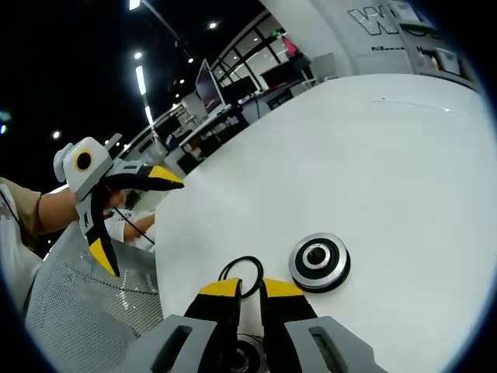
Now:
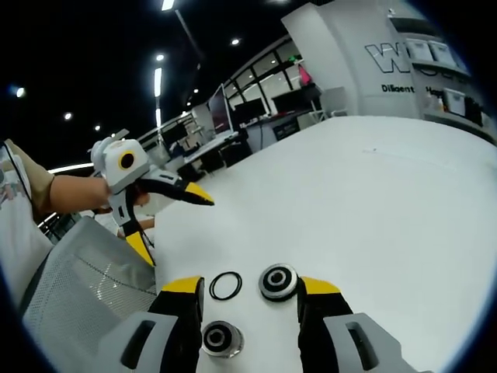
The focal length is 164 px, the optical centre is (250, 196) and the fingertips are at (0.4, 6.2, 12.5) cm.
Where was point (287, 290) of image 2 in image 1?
[336, 273]
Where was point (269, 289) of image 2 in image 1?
[307, 275]
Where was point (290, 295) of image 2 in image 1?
[339, 280]
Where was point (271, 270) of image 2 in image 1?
[305, 246]
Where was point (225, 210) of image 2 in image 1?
[223, 189]
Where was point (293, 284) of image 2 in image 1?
[342, 263]
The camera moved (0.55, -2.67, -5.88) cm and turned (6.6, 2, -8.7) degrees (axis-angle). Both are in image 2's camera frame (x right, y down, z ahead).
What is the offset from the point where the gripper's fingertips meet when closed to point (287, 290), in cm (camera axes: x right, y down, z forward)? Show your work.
In image 1: (336, 273)
Lens distortion: too large to triangulate
Depth ≈ 13.9 cm
Right of the camera ≈ 3.6 cm
Down from the camera ≈ 9.2 cm
From the fingertips = (right, down, depth) − fingertips = (3.6, 9.2, 13.9) − (0.4, 6.2, 12.5) = (3.2, 3.0, 1.4) cm
Between the fingers? no
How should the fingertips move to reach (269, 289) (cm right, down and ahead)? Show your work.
In image 1: (307, 275)
Lens distortion: too large to triangulate
Depth ≈ 14.7 cm
Right of the camera ≈ 1.9 cm
Down from the camera ≈ 9.4 cm
From the fingertips = (right, down, depth) − fingertips = (1.9, 9.4, 14.7) − (0.4, 6.2, 12.5) = (1.5, 3.2, 2.2) cm
Between the fingers? no
